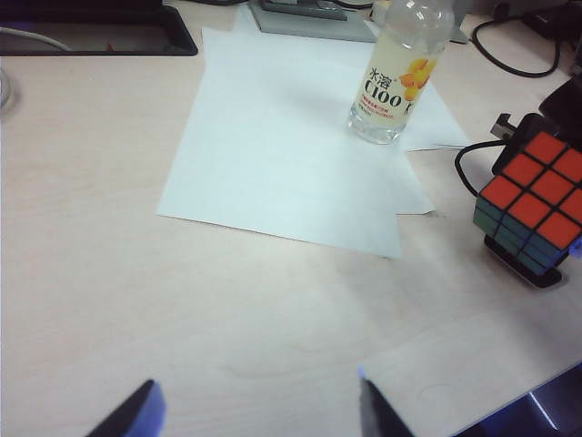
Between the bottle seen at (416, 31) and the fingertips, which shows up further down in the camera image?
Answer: The fingertips.
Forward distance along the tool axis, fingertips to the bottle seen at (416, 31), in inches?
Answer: About 13.5 in.
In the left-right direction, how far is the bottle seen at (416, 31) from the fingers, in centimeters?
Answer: Right 11.2 cm.
